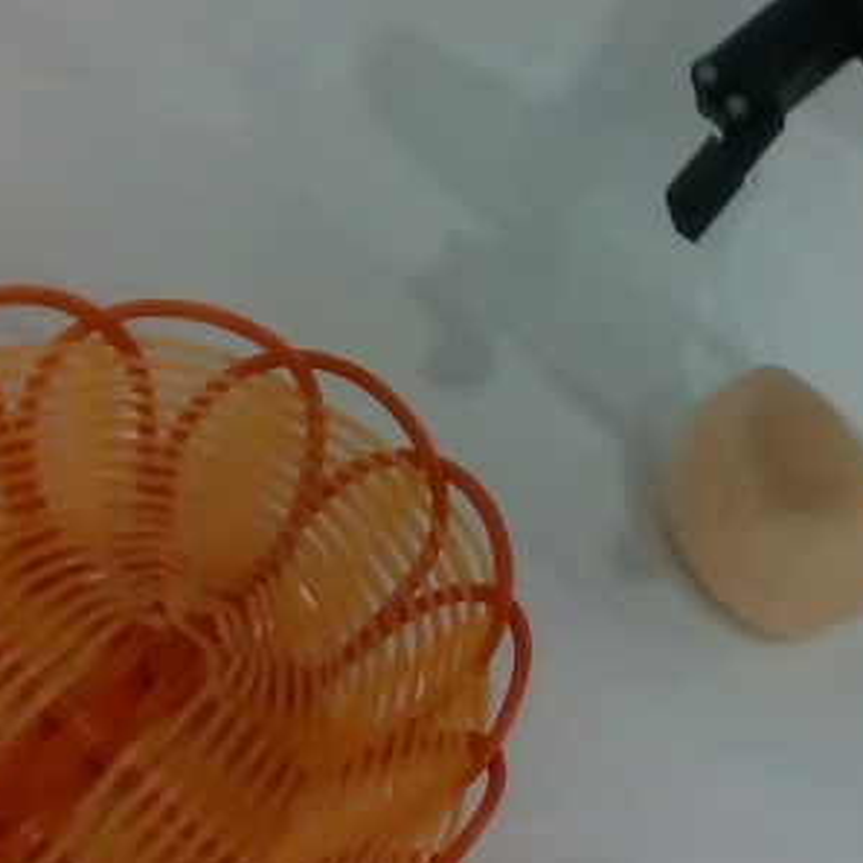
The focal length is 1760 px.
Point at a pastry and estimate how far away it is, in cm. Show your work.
Position in the image: (783, 507)
Opposite edges: (700, 402), (854, 618)
Apparent size = sqrt((854 - 700)^2 + (618 - 402)^2) = 265 px
True size ≈ 6.4 cm
Distance = focal length * true size / apparent size = 1760 * 6.4 / 265 = 42.5 cm
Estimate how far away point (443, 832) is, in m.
0.289
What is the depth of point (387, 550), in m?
0.337
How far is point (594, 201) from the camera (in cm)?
50.6
